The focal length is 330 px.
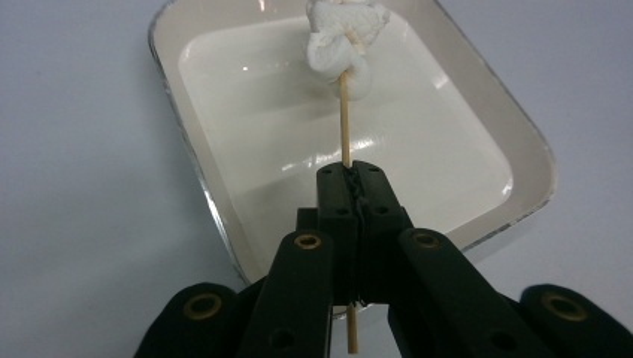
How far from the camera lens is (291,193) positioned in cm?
13.5

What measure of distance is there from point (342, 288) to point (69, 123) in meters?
0.13

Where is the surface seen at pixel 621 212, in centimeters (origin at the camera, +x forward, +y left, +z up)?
(16.8, -16.0, -1.7)

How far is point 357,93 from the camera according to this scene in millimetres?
133

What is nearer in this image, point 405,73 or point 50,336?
point 50,336

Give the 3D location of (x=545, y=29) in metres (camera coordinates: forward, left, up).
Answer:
(0.222, -0.158, 0.104)

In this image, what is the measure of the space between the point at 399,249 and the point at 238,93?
0.363ft

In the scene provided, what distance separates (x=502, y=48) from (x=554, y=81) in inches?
1.50

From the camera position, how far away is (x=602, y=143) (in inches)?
7.34

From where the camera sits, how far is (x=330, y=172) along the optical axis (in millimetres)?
102

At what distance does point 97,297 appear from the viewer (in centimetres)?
10.8

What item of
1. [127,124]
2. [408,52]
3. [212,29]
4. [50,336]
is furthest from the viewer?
[408,52]

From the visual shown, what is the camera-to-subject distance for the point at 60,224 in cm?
11.5

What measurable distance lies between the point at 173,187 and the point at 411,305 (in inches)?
3.97

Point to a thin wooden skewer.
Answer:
(344, 118)

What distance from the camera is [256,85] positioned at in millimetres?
154

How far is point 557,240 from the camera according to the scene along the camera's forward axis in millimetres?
153

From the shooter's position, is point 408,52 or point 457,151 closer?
point 457,151
